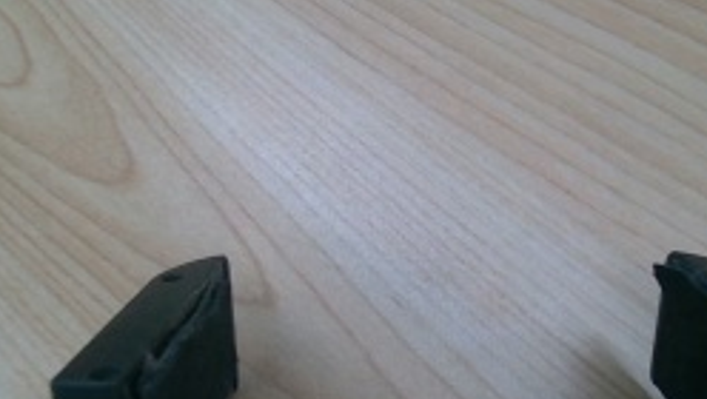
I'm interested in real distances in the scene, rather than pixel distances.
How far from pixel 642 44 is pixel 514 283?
74 mm

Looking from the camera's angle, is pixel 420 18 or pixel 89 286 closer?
pixel 89 286

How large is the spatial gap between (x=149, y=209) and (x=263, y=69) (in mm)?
42

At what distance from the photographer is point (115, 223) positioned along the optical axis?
12.4 centimetres

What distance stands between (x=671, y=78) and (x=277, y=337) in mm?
108

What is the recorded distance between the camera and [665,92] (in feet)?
0.462

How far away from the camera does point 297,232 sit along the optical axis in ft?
0.402

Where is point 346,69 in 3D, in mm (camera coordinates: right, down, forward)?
(-1, -29, 144)

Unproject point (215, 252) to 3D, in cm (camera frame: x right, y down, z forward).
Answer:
(-2.6, 1.0, 12.0)

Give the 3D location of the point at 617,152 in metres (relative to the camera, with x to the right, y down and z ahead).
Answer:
(0.057, -0.010, 0.132)

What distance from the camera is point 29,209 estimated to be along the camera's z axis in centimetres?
12.6

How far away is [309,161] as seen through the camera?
13.1 cm

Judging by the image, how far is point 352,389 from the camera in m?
0.106

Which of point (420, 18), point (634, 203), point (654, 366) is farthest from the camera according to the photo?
point (420, 18)

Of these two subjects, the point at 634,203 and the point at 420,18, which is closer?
the point at 634,203

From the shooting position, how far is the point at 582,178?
0.128 m

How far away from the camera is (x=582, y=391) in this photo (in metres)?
0.105

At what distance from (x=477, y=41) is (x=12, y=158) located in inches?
4.13

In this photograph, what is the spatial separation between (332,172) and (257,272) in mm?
26

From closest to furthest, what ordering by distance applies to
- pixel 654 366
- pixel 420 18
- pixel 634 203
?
1. pixel 654 366
2. pixel 634 203
3. pixel 420 18

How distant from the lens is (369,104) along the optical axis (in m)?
0.139
